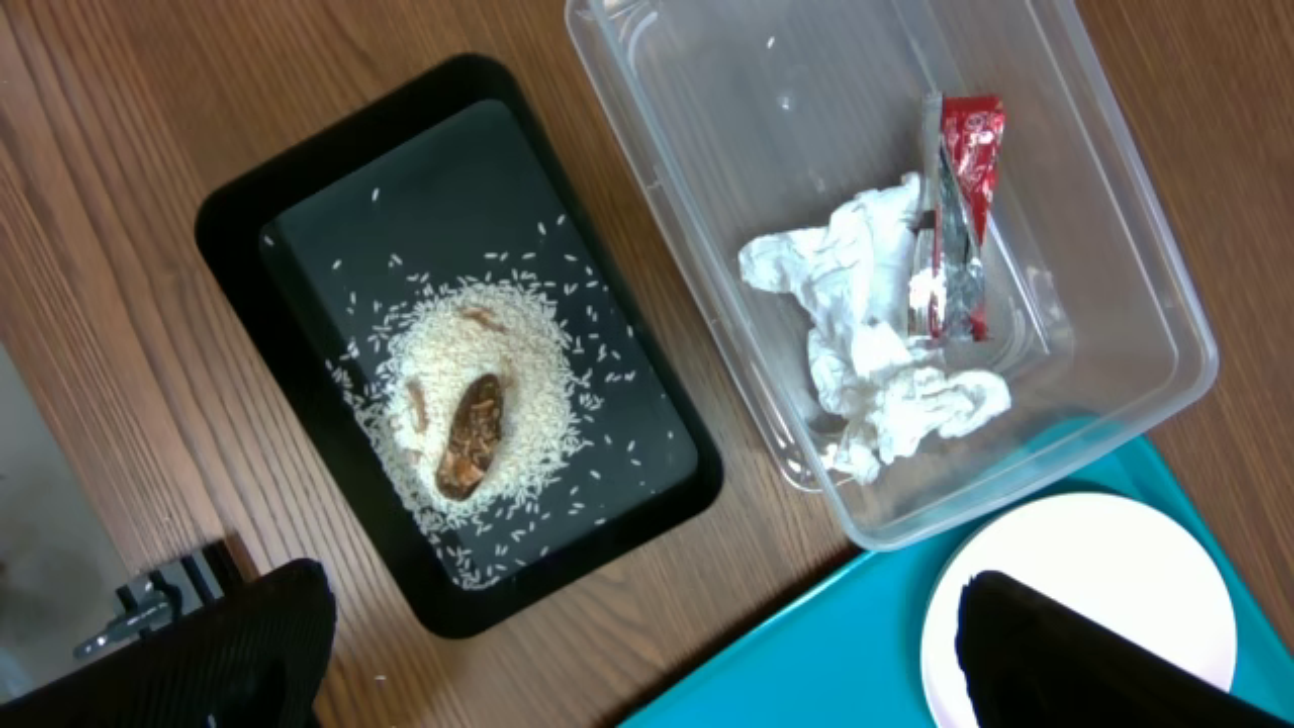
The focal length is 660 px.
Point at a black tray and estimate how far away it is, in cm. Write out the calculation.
Location: (441, 148)
Opposite edges: (334, 125), (585, 573)
Size in the image = sqrt((585 - 334)**2 + (573 - 125)**2) = 514 px
True size ~ 28.2 cm
Depth = focal length * true size / size in the image = 660 * 28.2 / 514 = 36.2 cm
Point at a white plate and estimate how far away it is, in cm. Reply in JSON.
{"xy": [1088, 547], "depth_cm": 39.3}
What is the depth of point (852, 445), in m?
0.344
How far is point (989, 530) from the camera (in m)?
0.385
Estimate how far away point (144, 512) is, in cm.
37.8
